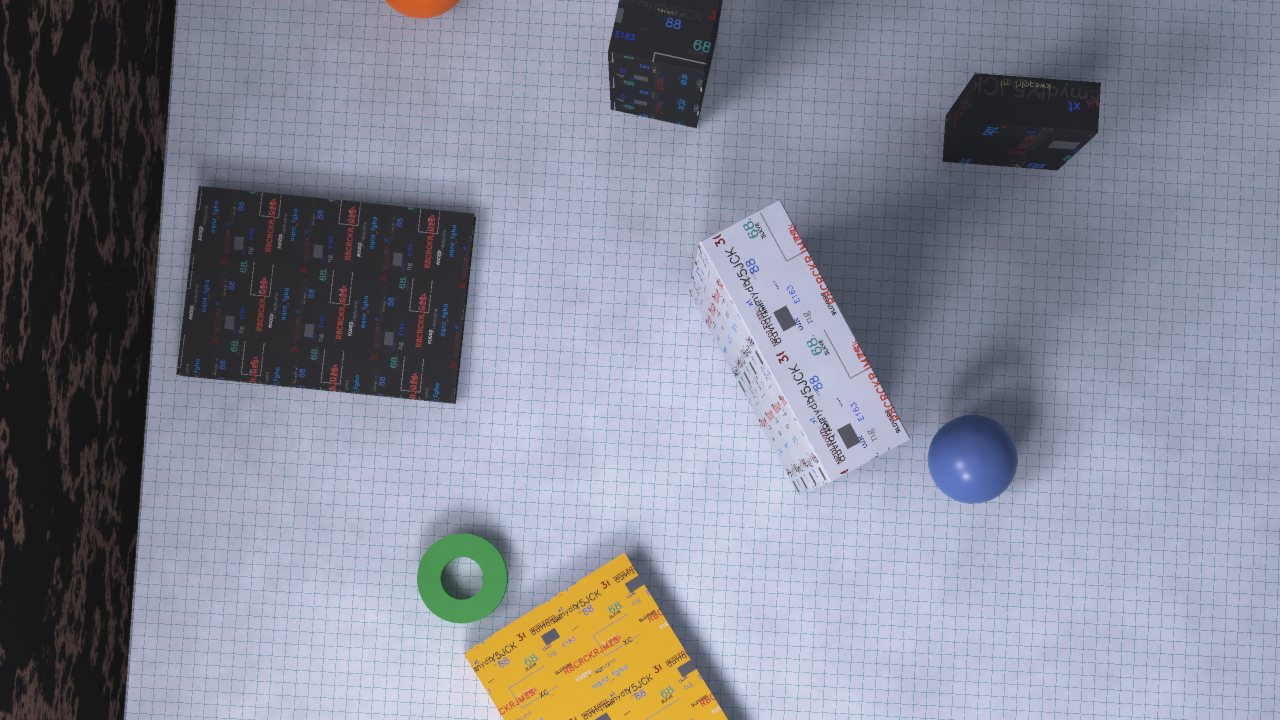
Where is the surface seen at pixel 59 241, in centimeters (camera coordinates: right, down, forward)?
(-51.9, -10.6, 217.7)

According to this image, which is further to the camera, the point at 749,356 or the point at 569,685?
the point at 569,685

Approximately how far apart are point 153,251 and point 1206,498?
1223 millimetres

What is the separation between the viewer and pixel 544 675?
1.816 m

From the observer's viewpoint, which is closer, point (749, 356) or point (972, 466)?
point (749, 356)

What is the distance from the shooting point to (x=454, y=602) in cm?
182.3

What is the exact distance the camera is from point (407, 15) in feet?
6.060

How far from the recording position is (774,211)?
1.568 metres

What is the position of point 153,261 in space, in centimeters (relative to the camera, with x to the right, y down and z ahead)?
(-51.8, -10.5, 259.3)

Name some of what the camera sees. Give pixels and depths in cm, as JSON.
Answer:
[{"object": "book", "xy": [326, 294], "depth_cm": 184.4}, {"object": "ball", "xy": [972, 459], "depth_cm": 178.5}]

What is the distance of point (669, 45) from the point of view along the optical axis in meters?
1.662

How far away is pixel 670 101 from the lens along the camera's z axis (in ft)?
5.866

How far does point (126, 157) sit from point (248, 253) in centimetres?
63.7

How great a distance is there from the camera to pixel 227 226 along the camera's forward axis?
1.848 metres

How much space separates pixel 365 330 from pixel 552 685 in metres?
0.302

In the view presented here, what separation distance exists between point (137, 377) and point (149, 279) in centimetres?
10.9

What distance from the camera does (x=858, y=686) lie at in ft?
6.027
